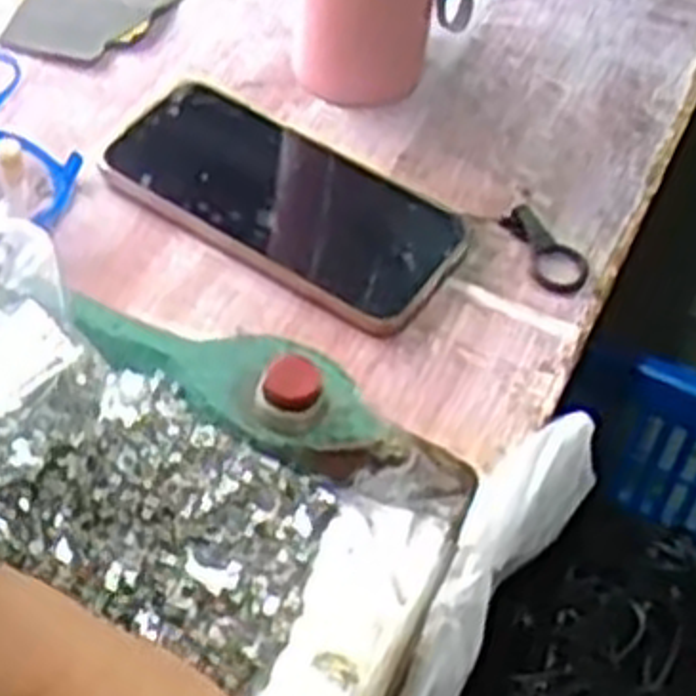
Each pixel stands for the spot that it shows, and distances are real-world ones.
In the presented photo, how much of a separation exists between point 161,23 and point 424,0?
146 millimetres

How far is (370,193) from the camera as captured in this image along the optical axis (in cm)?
60.2

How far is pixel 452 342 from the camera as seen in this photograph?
0.556 meters

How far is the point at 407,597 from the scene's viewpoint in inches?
15.73

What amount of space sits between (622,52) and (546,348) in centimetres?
20.7

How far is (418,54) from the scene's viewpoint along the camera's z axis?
638mm

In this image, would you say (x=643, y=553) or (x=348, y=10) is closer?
(x=348, y=10)

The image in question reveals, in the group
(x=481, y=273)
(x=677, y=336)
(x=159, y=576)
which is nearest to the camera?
(x=159, y=576)

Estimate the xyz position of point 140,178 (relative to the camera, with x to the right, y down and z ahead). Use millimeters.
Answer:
(-93, -76, 579)

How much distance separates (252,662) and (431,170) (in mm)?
301

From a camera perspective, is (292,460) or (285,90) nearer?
(292,460)

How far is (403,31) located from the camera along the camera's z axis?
62.2 cm

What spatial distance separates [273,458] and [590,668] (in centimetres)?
49.8

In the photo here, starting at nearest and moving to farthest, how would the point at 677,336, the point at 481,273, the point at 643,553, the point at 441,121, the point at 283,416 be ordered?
the point at 283,416, the point at 481,273, the point at 441,121, the point at 643,553, the point at 677,336

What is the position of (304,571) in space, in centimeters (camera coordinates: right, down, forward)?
(-1.4, 6.7, 40.4)

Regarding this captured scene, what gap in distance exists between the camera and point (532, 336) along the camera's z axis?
56.2 cm

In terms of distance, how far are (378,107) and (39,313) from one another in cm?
27.7

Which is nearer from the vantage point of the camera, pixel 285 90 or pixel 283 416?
pixel 283 416

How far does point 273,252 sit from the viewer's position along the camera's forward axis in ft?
1.872

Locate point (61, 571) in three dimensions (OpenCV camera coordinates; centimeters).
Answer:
(-8.5, 6.6, 38.8)

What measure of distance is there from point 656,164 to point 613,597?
36.4 cm

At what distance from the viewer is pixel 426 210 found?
59.5 centimetres

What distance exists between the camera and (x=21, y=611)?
0.212 meters
